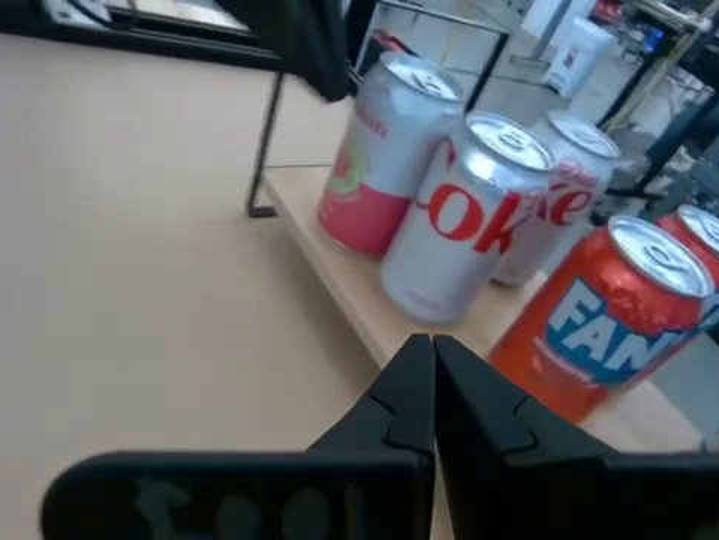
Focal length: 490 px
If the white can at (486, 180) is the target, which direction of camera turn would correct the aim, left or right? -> right
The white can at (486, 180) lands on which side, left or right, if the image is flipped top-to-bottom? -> right
